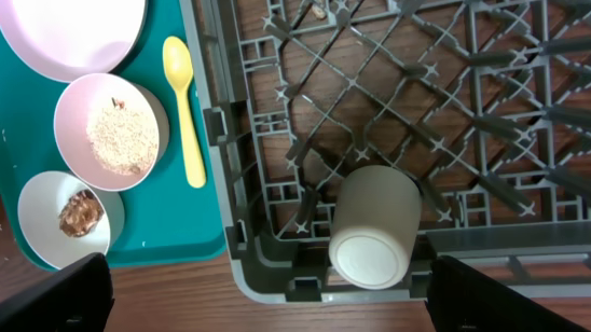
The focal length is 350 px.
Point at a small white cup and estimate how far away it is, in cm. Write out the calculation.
Pixel: (50, 189)
Endpoints: (18, 202), (113, 242)
Span in the image = √((113 - 18)² + (242 - 202)²) = 103 px
Actual span ≈ 12.0 cm
Distance = focal length · actual span / span in the image = 350 · 12.0 / 103 = 40.8 cm
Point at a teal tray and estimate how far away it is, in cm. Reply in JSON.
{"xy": [172, 234], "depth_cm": 41.1}
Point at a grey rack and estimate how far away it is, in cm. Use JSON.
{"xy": [471, 105], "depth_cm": 30.6}
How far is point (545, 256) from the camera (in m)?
0.270
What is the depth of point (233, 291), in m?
0.410
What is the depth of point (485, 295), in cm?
7.1
